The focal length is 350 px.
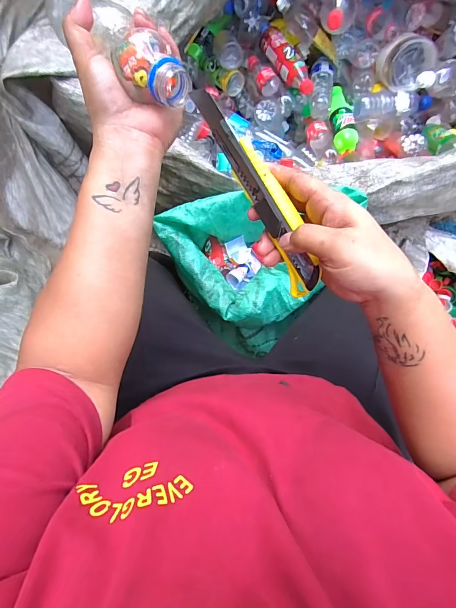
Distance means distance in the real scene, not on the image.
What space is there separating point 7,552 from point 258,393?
22.3cm

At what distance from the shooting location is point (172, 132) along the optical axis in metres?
0.290

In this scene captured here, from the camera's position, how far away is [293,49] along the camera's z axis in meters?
0.865

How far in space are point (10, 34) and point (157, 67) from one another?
26.10 inches

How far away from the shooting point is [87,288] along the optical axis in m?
0.272

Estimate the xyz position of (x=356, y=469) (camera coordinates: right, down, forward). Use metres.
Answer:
(0.089, 0.115, 0.237)

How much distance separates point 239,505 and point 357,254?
0.173 metres

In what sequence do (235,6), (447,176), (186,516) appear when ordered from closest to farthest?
(186,516)
(447,176)
(235,6)

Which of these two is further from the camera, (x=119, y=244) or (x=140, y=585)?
(x=119, y=244)

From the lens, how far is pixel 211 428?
0.270 meters

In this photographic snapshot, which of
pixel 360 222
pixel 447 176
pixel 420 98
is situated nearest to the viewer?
pixel 360 222

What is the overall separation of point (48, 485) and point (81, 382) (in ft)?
0.311

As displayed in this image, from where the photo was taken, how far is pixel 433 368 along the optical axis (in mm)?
256

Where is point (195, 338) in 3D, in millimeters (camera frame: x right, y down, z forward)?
(-45, 48, 480)

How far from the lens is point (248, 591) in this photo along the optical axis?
0.540 ft

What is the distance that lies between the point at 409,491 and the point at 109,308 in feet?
0.806

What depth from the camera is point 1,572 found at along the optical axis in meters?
0.154

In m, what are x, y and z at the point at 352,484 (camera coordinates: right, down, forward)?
(0.082, 0.119, 0.226)

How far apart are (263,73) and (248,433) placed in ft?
3.002

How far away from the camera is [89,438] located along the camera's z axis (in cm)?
24.9

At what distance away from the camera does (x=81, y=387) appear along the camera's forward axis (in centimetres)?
27.7

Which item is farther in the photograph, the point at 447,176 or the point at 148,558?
the point at 447,176

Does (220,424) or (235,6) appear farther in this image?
(235,6)
